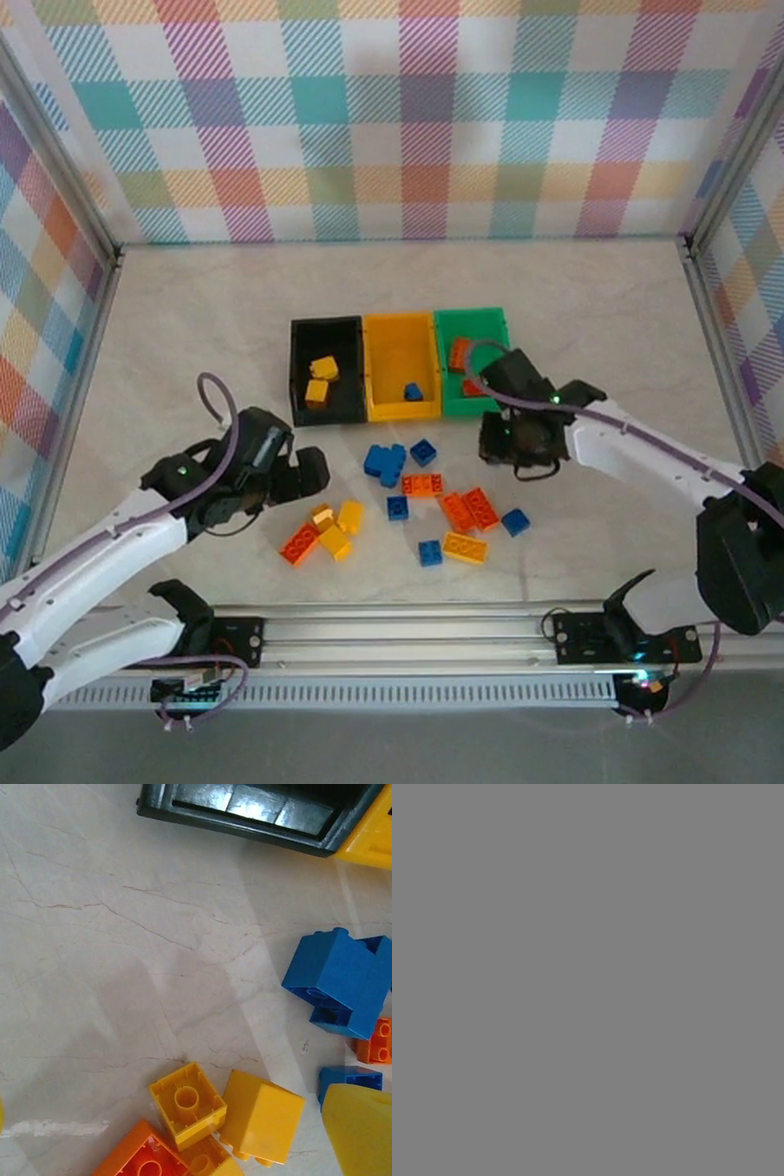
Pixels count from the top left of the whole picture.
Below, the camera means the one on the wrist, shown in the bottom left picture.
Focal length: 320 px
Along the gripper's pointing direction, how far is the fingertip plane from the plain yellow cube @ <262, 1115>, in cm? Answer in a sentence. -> Along the gripper's pointing direction, the plain yellow cube @ <262, 1115> lies ahead of the fingertips by 5.5 cm.
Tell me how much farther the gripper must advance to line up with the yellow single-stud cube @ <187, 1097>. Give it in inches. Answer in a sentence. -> The gripper's remaining advance to be level with the yellow single-stud cube @ <187, 1097> is 2.6 in.
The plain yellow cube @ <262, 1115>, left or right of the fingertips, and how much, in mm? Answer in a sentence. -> The lateral move that lines the hand up with the plain yellow cube @ <262, 1115> is 55 mm right.
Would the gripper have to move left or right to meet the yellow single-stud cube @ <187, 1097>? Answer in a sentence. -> To line up with the yellow single-stud cube @ <187, 1097>, the gripper must shift right.
